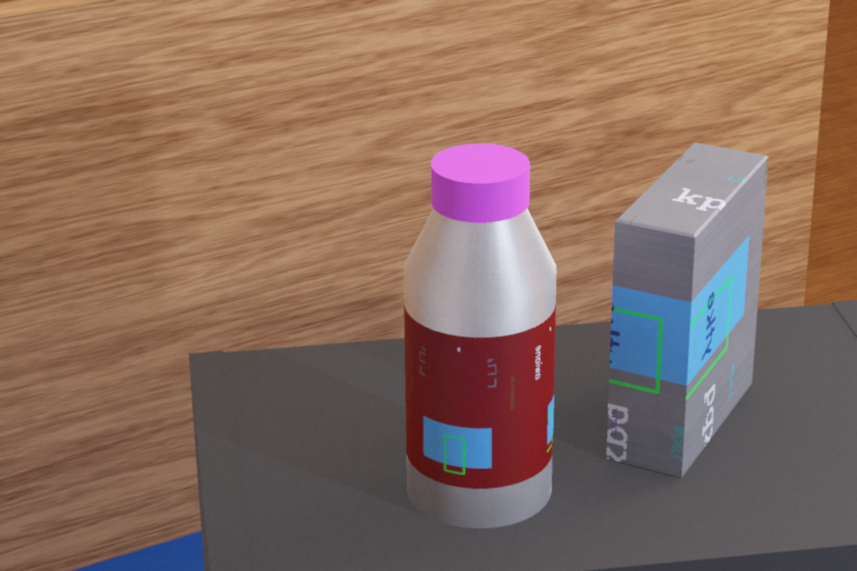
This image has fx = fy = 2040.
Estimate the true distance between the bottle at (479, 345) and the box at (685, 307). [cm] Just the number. 7.2
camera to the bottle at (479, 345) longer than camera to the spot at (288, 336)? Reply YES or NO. NO.
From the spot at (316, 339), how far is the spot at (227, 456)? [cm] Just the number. 45.0
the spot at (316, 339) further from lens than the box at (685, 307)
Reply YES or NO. YES.
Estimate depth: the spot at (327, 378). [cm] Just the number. 73.8
